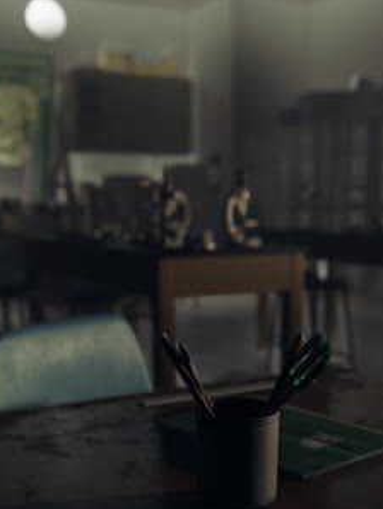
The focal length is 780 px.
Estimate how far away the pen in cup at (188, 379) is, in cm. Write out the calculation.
Edges: (163, 333), (213, 417)
Physical size ≈ 9.6 cm
Apparent size = sqrt((213 - 163)^2 + (417 - 333)^2) = 98 px
Depth = focal length * physical size / apparent size = 780 * 9.6 / 98 = 76.4 cm
